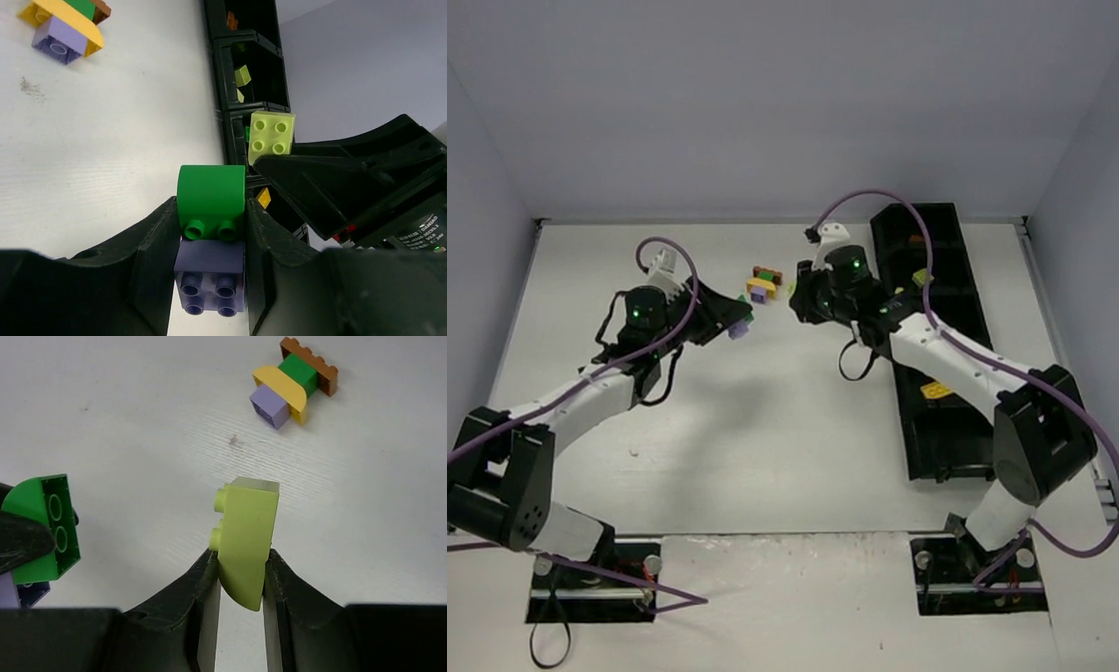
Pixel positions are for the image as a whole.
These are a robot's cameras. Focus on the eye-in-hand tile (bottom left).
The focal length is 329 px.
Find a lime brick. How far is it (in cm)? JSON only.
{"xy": [245, 535], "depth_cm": 12.2}
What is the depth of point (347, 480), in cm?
30.0
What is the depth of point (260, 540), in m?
0.122
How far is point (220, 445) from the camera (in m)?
0.336
